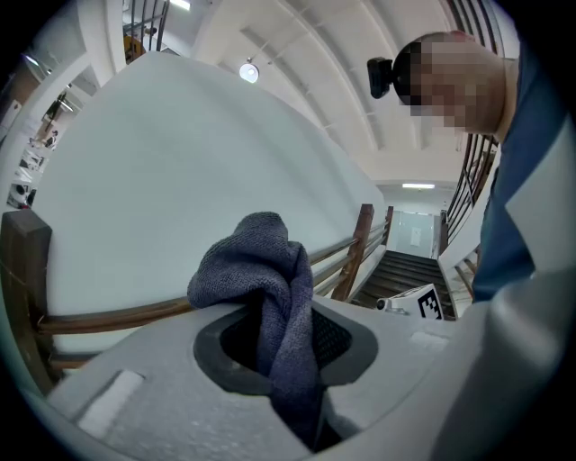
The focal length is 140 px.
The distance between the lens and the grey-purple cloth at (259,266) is 8.9 cm.
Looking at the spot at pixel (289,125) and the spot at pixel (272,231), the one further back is the spot at pixel (289,125).
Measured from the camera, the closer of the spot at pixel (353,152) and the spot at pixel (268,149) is the spot at pixel (268,149).
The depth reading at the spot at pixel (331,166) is 103.4 cm.
